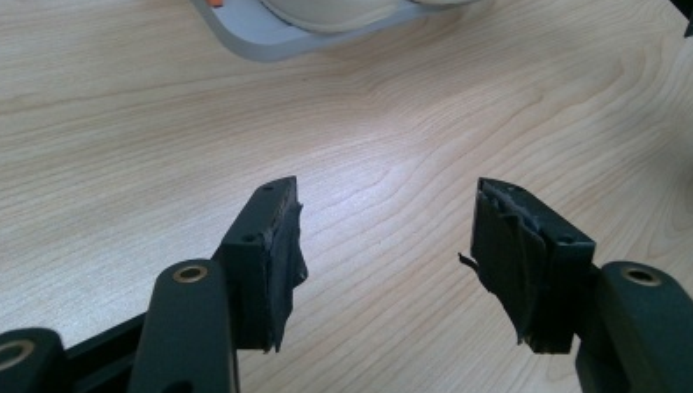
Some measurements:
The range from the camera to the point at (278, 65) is 21 cm.
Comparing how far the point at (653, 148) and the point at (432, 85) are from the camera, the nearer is the point at (432, 85).
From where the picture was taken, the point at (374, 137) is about 21 cm away.
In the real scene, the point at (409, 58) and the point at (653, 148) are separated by 22 cm, point to point.
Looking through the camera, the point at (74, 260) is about 14 cm away.
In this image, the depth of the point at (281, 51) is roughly 21 cm.
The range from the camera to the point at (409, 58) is 25 cm.
